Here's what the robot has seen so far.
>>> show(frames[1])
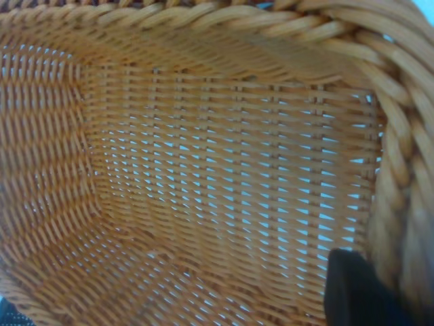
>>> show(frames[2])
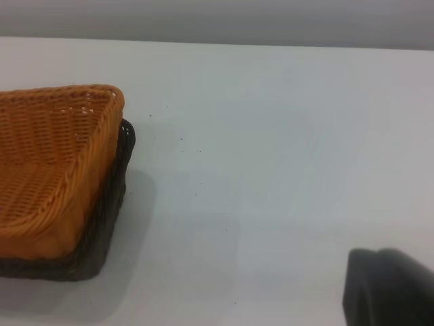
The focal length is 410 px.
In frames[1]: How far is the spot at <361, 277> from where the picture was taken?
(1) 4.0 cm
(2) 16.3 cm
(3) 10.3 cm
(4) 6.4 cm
(3) 10.3 cm
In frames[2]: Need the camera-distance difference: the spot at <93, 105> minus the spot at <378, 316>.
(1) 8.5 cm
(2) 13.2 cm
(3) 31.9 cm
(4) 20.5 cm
(3) 31.9 cm
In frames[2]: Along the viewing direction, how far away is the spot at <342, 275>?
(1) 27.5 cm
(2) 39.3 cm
(2) 39.3 cm
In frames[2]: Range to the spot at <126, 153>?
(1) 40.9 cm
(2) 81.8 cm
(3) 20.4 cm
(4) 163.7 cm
(1) 40.9 cm
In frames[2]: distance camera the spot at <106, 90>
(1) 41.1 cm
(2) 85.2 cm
(1) 41.1 cm
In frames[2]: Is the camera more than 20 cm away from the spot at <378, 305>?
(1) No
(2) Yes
(1) No
